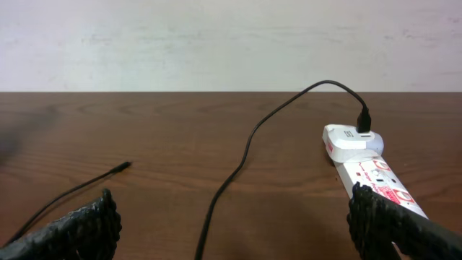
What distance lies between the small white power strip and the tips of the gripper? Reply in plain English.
Something like 27.4 centimeters.

